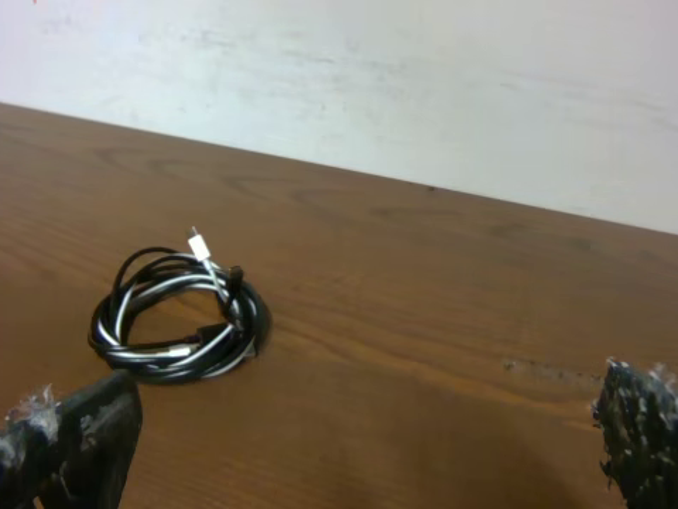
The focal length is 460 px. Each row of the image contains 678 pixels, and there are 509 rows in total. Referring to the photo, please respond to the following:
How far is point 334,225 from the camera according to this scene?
502mm

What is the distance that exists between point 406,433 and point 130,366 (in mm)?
182

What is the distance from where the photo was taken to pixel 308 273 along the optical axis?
42.4 centimetres

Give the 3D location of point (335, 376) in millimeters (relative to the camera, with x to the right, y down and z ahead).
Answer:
(-2, 85, 321)

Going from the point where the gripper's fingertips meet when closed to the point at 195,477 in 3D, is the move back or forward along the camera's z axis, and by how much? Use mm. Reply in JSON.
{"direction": "forward", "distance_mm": 160}

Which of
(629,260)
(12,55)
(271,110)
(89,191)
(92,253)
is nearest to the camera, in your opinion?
(92,253)

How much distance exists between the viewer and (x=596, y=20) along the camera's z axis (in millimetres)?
466

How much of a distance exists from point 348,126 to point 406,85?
0.306ft

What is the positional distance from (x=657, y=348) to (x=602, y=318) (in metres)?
0.05

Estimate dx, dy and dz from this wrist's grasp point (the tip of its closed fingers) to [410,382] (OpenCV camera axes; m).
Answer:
(0.046, 0.055, 0.224)

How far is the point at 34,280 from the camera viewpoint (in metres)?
0.39

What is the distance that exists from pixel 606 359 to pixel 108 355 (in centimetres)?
36.4

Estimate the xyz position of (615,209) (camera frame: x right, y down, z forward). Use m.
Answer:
(0.343, -0.055, 0.550)

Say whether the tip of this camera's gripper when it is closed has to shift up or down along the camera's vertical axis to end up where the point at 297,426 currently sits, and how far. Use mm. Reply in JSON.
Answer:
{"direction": "down", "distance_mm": 72}

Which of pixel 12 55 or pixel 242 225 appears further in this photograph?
pixel 12 55

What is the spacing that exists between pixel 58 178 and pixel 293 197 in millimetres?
280

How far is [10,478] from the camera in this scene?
0.205ft

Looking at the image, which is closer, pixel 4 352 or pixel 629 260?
pixel 4 352

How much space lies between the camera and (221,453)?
0.27m

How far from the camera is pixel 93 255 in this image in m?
0.43

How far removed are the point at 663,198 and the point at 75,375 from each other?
0.62 m

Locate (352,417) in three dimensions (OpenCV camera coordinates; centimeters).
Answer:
(0.9, 10.4, 29.3)

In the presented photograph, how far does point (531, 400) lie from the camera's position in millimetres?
310

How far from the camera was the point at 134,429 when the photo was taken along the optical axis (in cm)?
9.4

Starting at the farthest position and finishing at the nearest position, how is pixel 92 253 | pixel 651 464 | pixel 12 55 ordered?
pixel 12 55 → pixel 92 253 → pixel 651 464

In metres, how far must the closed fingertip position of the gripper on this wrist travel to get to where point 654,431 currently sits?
0.05

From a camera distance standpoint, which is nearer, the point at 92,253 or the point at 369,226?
the point at 92,253
